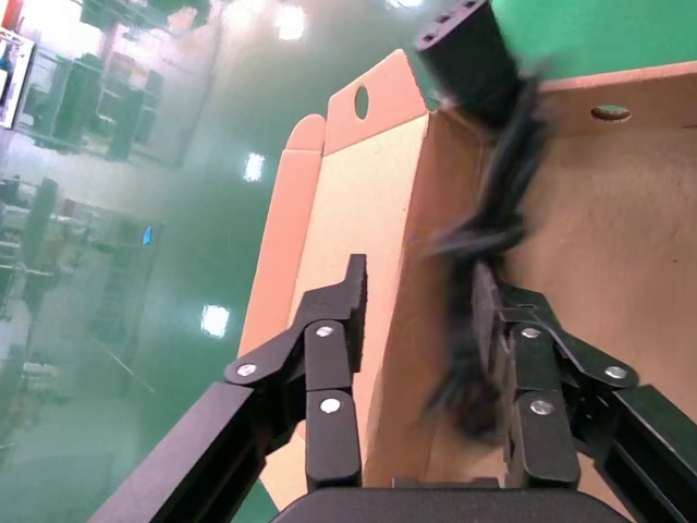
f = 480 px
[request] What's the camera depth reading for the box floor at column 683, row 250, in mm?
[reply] 200 millimeters
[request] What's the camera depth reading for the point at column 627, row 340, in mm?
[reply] 210 millimeters
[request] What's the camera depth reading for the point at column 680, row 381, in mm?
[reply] 192 millimeters
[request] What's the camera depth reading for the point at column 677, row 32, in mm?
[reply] 231 millimeters
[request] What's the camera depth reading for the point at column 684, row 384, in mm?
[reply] 191 millimeters
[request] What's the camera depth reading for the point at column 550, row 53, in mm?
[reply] 278 millimeters
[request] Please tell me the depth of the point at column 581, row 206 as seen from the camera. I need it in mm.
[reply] 236 millimeters
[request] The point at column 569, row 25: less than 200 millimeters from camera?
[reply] Nope
